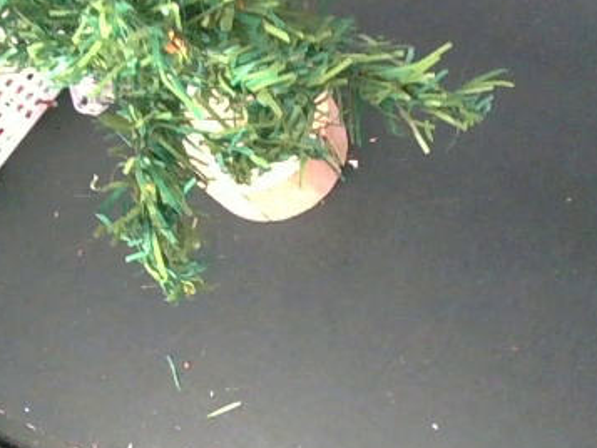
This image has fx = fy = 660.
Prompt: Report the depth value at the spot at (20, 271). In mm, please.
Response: 450

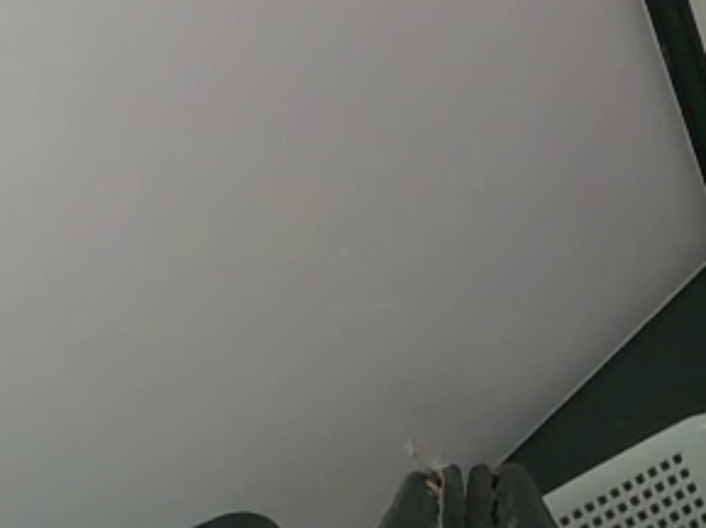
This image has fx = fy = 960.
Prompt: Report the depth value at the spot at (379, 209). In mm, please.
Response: 811

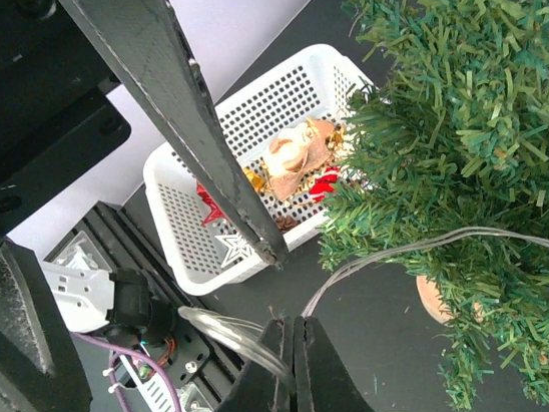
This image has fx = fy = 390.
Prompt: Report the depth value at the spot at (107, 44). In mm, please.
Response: 80

